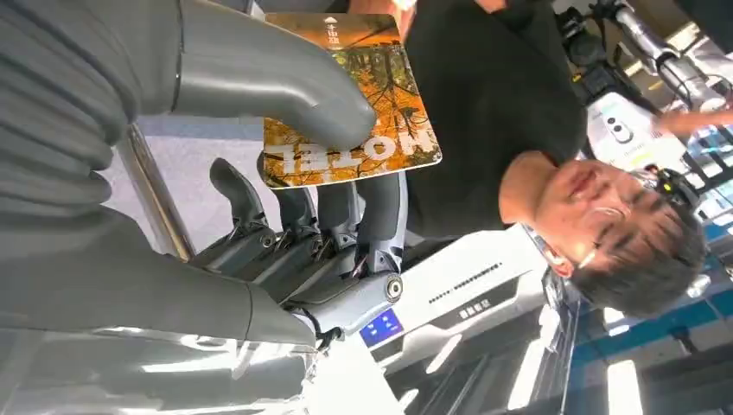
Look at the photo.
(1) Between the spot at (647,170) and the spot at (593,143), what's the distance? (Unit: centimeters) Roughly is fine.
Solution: 25 cm
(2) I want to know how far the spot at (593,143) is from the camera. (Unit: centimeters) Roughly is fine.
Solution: 164 cm
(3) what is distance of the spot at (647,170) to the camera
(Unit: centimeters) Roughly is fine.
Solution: 159 cm
